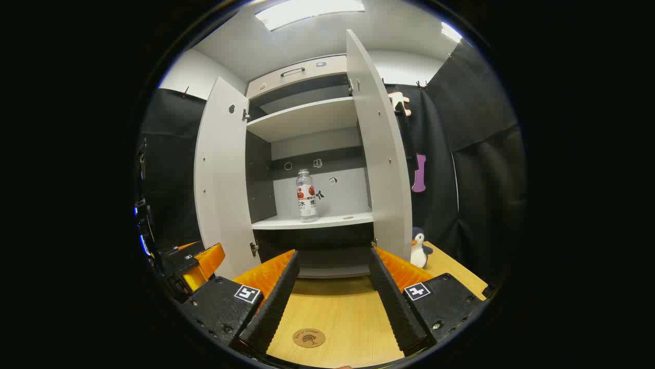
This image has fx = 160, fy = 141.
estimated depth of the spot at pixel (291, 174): 83 centimeters
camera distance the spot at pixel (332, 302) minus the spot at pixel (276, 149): -45 centimeters
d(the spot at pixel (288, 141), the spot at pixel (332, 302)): 89 centimeters
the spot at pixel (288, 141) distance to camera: 83 centimeters
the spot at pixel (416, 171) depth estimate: 92 centimeters
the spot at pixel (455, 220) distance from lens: 83 centimeters
